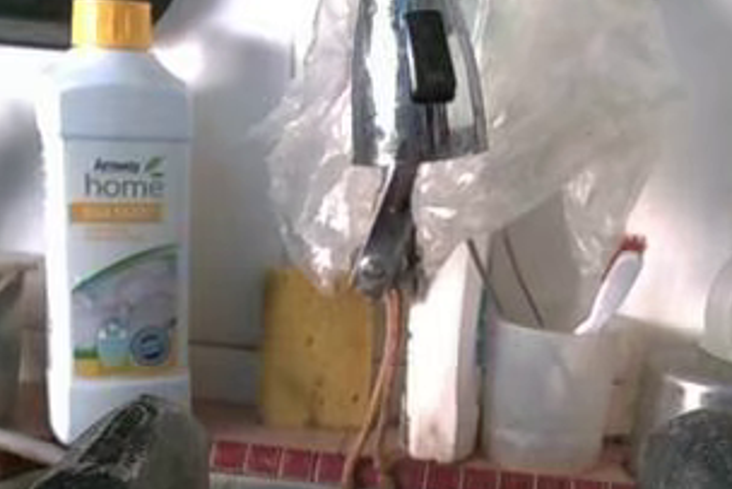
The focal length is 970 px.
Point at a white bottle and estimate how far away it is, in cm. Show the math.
Position in the image: (114, 114)
Opposite edges: (46, 220), (189, 220)
Apparent size = 189 - 46 = 143 px
Physical size ≈ 7.2 cm
Distance = focal length × physical size / apparent size = 970 × 7.2 / 143 = 48.8 cm
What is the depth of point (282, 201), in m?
0.51
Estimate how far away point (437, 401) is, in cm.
52.7
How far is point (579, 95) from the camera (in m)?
0.42
